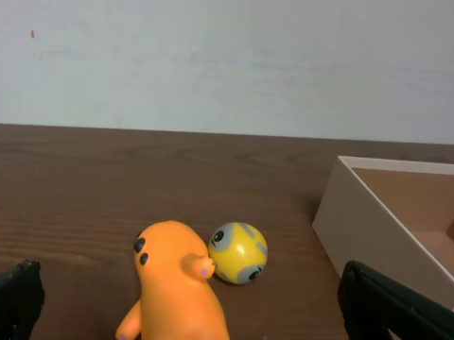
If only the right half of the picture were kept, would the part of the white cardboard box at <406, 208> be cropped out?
No.
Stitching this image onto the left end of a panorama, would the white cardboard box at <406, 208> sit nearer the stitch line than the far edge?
Yes.
